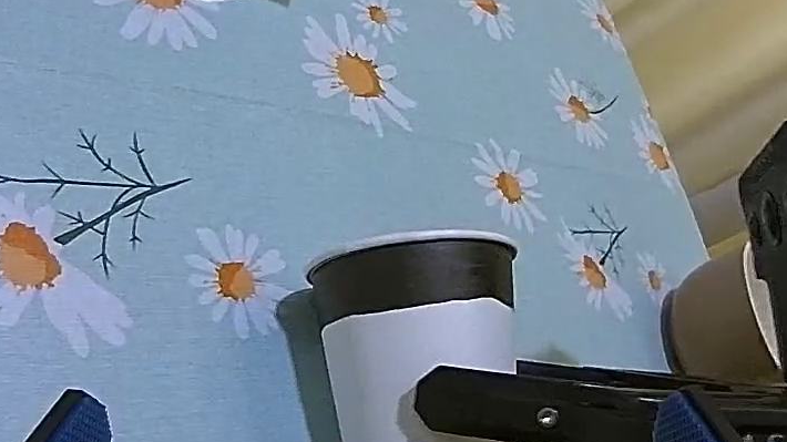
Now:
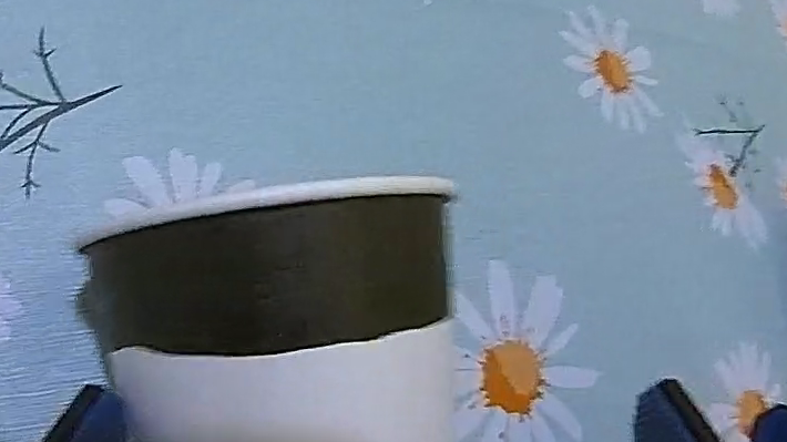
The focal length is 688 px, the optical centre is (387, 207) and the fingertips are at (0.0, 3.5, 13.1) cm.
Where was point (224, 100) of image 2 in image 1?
[257, 194]
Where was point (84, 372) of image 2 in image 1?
[175, 369]
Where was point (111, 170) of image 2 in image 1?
[188, 234]
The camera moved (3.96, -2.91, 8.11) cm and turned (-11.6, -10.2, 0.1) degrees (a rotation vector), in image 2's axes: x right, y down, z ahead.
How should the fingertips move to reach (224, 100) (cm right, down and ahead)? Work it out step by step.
In image 1: (257, 194)
Lens distortion: small
With the camera's turn undone = (257, 194) rotated by (11.6, 10.2, -0.1) degrees = (380, 53)
Shift in x = 380 − 224 = 156 px
Pixels from centre = 380 − 387 = -7 px
Depth = (focal length × move right − pixels from centre × move ahead) ÷ shift = (688 × 3.96 − (-7) × 8.11) ÷ 156 = (2724.48 − (-56.77)) ÷ 156 = 2781.25 ÷ 156 = 17.8 cm
Right of the camera ≈ -4.3 cm
Down from the camera ≈ -2.9 cm
Offset = (right, down, depth) − fingertips = (-4.3, -2.9, 17.8) − (0.0, 3.5, 13.1) = (-4.3, -6.4, 4.7) cm
Is that point where the fingertips would close? no
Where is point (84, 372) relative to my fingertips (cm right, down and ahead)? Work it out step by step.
In image 1: (175, 369)
Lens distortion: large, but it has little effect on this depth
With the camera's turn undone = (175, 369) rotated by (11.6, 10.2, -0.1) degrees = (308, 223)
Shift in x = 308 − 84 = 224 px
Pixels from centre = 308 − 387 = -79 px
Depth = (focal length × move right − pixels from centre × move ahead) ÷ shift = (688 × 3.96 − (-79) × 8.11) ÷ 224 = (2724.48 − (-640.69)) ÷ 224 = 3365.17 ÷ 224 = 15.0 cm
Right of the camera ≈ -7.2 cm
Down from the camera ≈ 4.0 cm
Offset = (right, down, depth) − fingertips = (-7.2, 4.0, 15.0) − (0.0, 3.5, 13.1) = (-7.2, 0.5, 1.9) cm
Is that point where the fingertips would close? no
